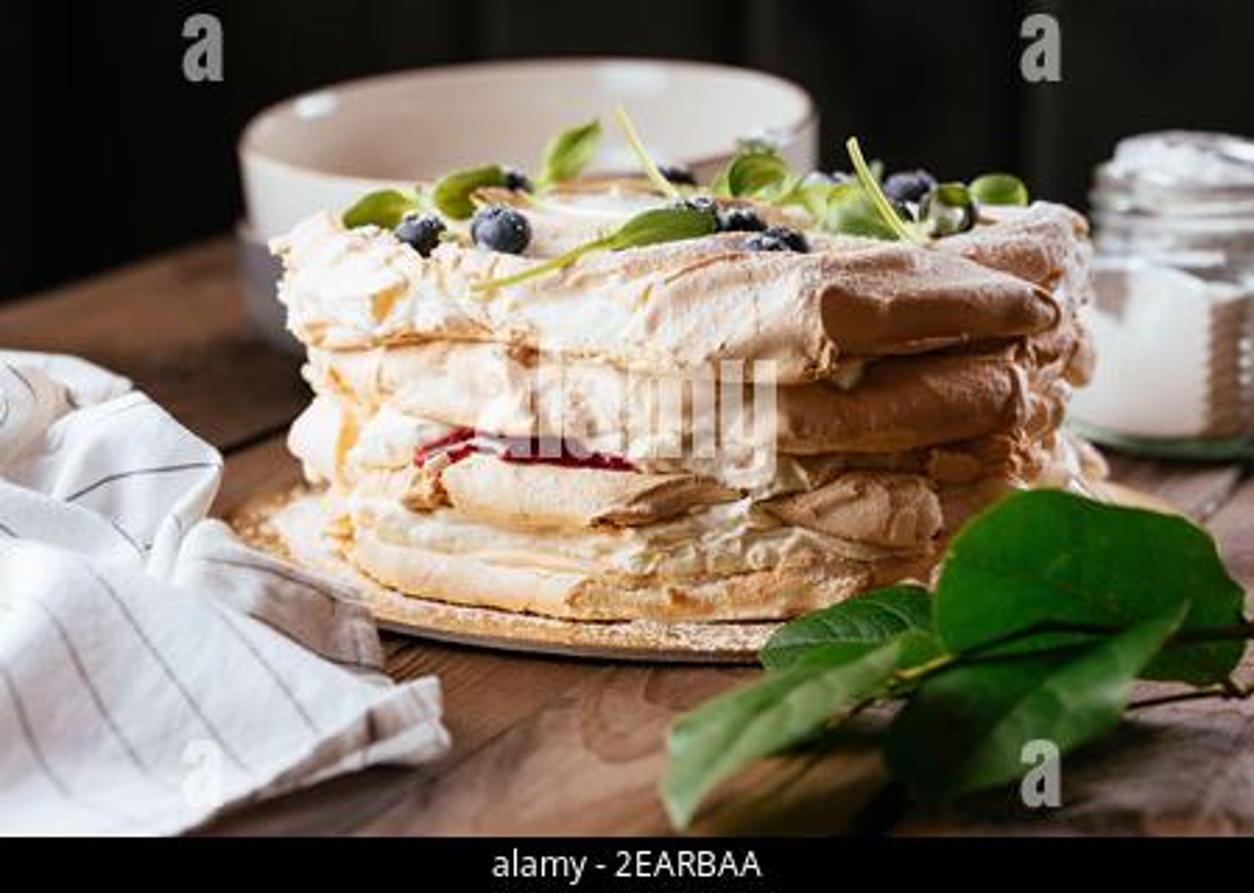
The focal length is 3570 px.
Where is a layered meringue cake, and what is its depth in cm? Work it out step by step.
Location: (677, 397)
Opposite edges: (291, 431), (1085, 375)
Apparent size = √((1085 − 291)² + (431 − 375)²) = 796 px
True size ≈ 20.1 cm
Depth = focal length × true size / apparent size = 3570 × 20.1 / 796 = 90.1 cm
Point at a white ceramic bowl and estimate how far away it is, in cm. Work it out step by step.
Location: (504, 126)
Opposite edges: (241, 154), (805, 93)
Apparent size = √((805 − 241)² + (154 − 93)²) = 567 px
True size ≈ 19.7 cm
Depth = focal length × true size / apparent size = 3570 × 19.7 / 567 = 124.0 cm
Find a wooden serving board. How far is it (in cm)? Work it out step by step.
Location: (504, 626)
Opposite edges: (227, 517), (1166, 509)
Apparent size = √((1166 − 227)² + (517 − 509)²) = 939 px
True size ≈ 24.0 cm
Depth = focal length × true size / apparent size = 3570 × 24.0 / 939 = 91.2 cm
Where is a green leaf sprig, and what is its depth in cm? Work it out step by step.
Location: (987, 648)
Opposite edges: (668, 749), (1227, 576)
Apparent size = √((1227 − 668)² + (749 − 576)²) = 585 px
True size ≈ 13.3 cm
Depth = focal length × true size / apparent size = 3570 × 13.3 / 585 = 81.2 cm
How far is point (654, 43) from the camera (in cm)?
149.1
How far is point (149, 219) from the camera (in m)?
1.643
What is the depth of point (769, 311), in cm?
87.6
